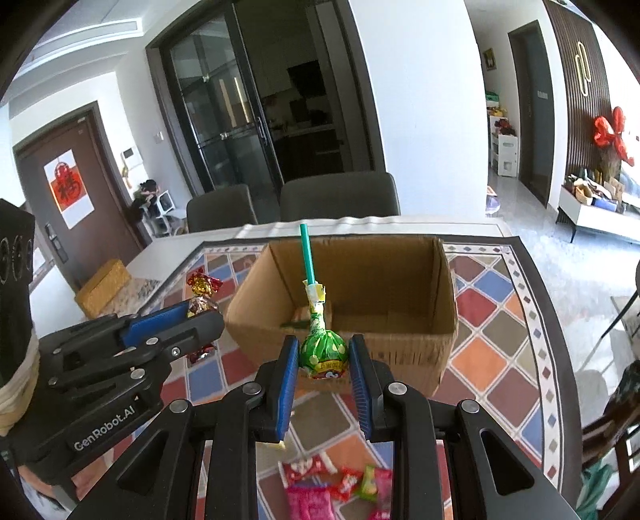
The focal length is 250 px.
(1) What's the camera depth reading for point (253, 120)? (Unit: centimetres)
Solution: 136.8
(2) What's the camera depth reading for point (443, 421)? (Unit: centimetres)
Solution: 6.2
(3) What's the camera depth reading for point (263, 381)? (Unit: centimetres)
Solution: 8.2
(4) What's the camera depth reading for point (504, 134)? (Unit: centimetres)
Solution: 217.5
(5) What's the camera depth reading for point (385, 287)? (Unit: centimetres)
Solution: 34.1
